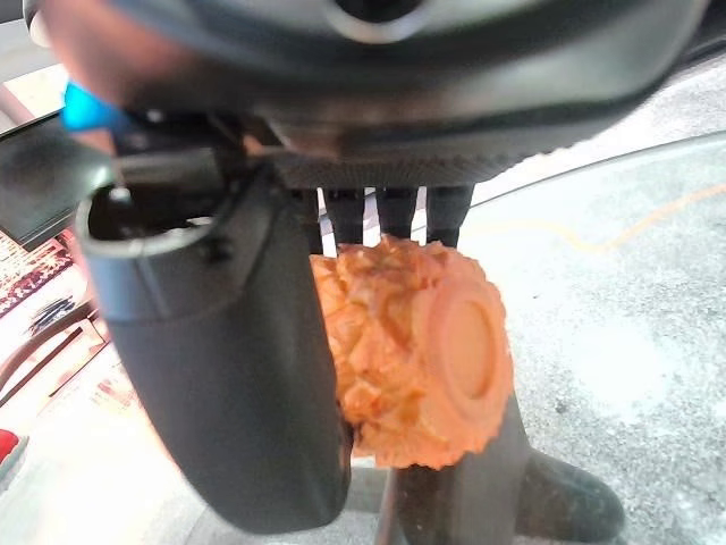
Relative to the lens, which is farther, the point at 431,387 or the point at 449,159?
the point at 431,387

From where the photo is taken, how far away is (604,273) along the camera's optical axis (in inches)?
6.81

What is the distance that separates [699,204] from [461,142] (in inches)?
7.31

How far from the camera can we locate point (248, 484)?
2.59 inches

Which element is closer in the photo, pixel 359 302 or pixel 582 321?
pixel 359 302

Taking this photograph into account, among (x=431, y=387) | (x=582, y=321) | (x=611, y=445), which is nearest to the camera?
(x=431, y=387)

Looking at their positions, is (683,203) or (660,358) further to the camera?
(683,203)

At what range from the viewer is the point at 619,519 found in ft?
0.344

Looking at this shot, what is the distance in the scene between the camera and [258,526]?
0.237 feet

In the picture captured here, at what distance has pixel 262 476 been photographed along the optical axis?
0.065m

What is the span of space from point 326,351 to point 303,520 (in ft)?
0.123

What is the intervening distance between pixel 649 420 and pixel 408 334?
3.88 inches

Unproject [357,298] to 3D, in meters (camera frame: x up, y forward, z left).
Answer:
(-0.004, 0.094, 0.002)

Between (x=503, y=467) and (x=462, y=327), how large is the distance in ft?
0.206

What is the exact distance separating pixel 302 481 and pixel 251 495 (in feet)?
0.033

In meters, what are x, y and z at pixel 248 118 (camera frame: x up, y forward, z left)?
(0.024, 0.050, 0.017)

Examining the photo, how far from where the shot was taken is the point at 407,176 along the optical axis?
0.073m

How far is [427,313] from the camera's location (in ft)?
0.299

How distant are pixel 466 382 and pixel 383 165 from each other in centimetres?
6.4

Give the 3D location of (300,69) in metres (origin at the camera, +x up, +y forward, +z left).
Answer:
(0.028, 0.044, 0.008)

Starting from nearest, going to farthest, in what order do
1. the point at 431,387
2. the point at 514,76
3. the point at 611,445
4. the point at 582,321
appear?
the point at 514,76, the point at 431,387, the point at 611,445, the point at 582,321

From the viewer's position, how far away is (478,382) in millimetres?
99

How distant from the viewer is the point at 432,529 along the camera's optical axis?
0.112 meters
